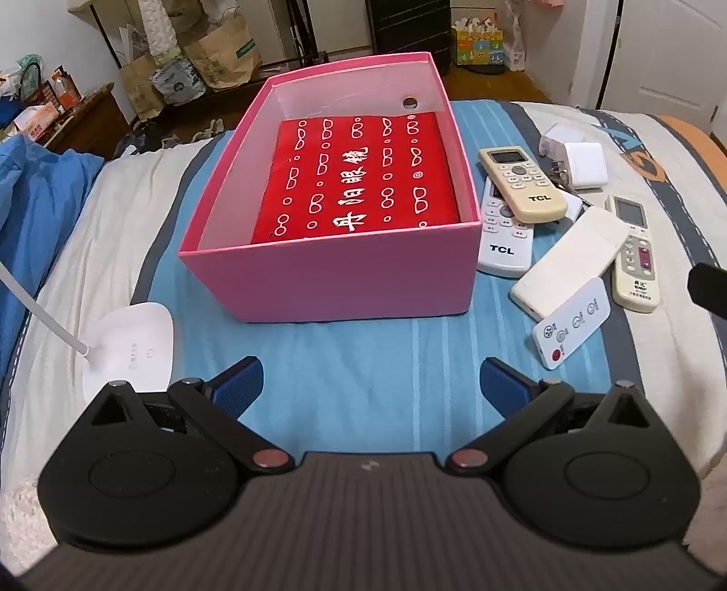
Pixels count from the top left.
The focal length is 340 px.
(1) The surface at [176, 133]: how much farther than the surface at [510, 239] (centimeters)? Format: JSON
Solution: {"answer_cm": 101.5}
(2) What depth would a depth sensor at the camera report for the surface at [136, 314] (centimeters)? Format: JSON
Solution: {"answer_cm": 31.9}
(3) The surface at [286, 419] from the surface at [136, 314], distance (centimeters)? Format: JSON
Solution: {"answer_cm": 22.1}
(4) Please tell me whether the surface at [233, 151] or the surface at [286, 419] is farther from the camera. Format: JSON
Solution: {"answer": "surface at [233, 151]"}
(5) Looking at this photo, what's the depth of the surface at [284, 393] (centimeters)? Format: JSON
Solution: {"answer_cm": 26.7}
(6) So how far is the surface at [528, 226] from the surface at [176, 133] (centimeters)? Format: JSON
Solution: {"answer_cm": 164.1}
